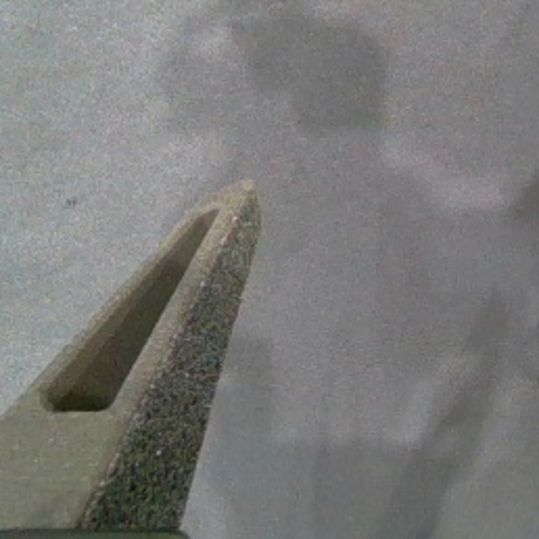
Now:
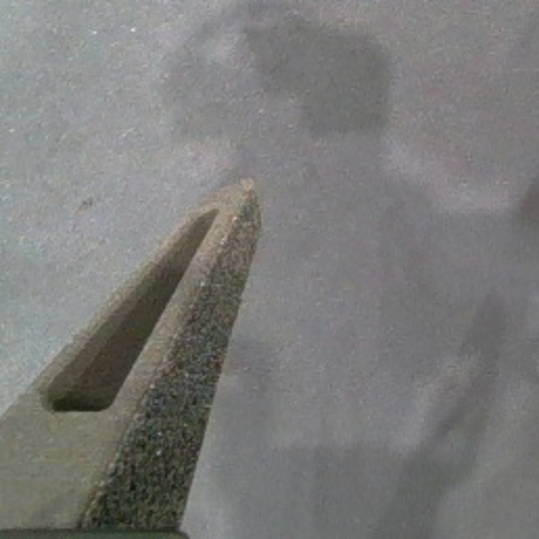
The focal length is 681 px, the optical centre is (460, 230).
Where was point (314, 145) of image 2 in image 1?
[302, 140]
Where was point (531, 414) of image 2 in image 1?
[526, 409]
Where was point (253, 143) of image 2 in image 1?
[240, 138]
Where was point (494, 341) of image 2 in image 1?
[487, 336]
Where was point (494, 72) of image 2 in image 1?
[484, 63]
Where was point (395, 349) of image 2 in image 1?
[388, 346]
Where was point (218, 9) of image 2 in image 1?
[201, 2]
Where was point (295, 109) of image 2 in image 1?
[282, 104]
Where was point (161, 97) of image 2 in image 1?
[145, 93]
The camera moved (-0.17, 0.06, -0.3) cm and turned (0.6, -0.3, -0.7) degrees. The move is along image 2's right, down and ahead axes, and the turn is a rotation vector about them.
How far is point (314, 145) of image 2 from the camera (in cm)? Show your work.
Same point in image 1: (302, 140)
Lens distortion: small
Without the rotation = (302, 140) rotated by (-0.6, 0.3, 0.7) degrees = (307, 145)
Disparity in x = 307 − 314 = -7 px, too small to triangulate
Depth by eye ≈ 21.2 cm
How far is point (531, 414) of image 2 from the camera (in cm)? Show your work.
Same point in image 1: (526, 409)
Lens distortion: small
Without the rotation = (526, 409) rotated by (-0.6, 0.3, 0.7) degrees = (528, 418)
Disparity in y = 418 − 414 = 4 px, too small to triangulate
Depth by eye ≈ 25.6 cm
